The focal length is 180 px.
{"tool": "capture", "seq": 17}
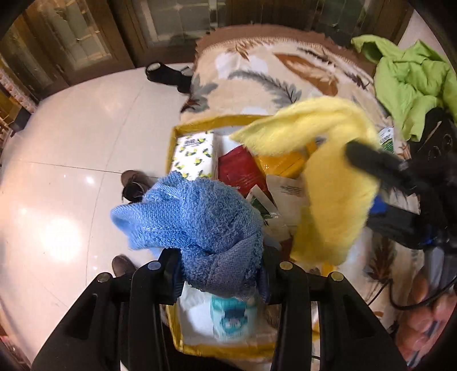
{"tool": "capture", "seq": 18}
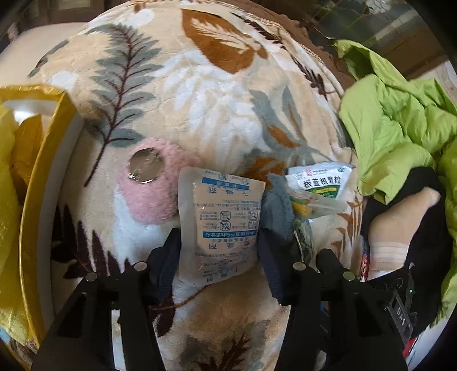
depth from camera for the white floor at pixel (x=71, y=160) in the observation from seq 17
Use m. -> 0.751 m
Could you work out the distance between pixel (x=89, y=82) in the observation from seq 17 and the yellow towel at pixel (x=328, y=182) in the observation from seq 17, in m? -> 1.690 m
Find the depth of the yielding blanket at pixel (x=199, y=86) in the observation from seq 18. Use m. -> 0.144 m
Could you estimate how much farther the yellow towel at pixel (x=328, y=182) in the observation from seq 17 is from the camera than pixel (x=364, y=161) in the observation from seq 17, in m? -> 0.025 m
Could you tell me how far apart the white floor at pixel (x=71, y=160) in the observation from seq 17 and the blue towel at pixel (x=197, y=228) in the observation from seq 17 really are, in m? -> 1.097 m
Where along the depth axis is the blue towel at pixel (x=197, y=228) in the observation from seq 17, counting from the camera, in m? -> 0.089 m
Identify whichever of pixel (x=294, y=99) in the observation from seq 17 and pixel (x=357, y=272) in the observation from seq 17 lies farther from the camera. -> pixel (x=294, y=99) in the observation from seq 17
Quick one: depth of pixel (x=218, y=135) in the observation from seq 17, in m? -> 0.243 m
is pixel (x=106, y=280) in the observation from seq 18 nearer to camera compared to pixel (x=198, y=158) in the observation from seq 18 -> yes
